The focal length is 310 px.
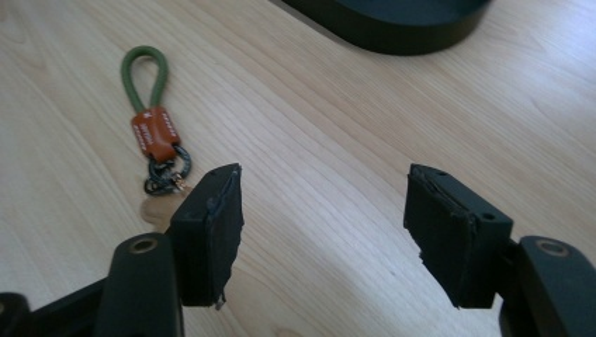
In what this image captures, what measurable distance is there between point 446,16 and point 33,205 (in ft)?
1.106

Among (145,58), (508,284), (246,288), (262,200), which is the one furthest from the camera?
(145,58)

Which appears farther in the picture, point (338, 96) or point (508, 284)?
point (338, 96)

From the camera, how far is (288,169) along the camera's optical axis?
20.2cm

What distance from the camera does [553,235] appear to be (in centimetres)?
17.9

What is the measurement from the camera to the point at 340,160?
20.3cm

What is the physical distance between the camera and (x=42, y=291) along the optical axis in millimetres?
176

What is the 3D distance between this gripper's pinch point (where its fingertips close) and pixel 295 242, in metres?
0.080

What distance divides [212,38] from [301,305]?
8.46 inches

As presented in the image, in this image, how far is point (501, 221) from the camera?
0.068m

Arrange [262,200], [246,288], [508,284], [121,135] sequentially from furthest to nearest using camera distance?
[121,135]
[262,200]
[246,288]
[508,284]

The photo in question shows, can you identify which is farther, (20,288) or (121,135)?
(121,135)

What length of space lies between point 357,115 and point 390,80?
0.041 meters

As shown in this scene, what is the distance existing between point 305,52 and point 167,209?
0.156 meters

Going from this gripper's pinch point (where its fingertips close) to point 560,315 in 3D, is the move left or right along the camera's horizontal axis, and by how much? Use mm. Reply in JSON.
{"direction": "right", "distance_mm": 33}

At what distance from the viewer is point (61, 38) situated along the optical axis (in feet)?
0.853

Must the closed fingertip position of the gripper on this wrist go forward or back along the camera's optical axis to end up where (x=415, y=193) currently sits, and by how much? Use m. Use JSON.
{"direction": "back", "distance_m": 0.019}

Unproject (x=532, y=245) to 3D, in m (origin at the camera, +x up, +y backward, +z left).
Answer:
(-0.017, -0.065, -0.051)

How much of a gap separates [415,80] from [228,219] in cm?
19.7

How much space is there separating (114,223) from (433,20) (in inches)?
11.13

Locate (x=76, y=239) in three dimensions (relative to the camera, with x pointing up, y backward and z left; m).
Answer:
(-0.044, -0.188, 0.137)

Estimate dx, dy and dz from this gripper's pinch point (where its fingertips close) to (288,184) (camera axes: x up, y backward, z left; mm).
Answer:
(-4, -85, 14)

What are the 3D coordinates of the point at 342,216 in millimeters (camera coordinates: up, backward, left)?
(-30, -188, -28)

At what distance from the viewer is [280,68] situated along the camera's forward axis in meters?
0.237

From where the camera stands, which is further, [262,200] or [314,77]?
[314,77]

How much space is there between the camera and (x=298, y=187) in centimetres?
19.7

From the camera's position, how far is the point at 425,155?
0.666ft
